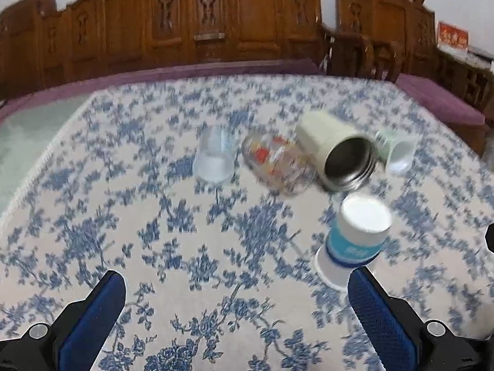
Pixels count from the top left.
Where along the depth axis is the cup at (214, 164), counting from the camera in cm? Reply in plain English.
I'd say 38.9 cm.

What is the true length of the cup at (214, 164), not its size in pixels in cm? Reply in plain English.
I make the cup at (214, 164) about 9.3 cm.

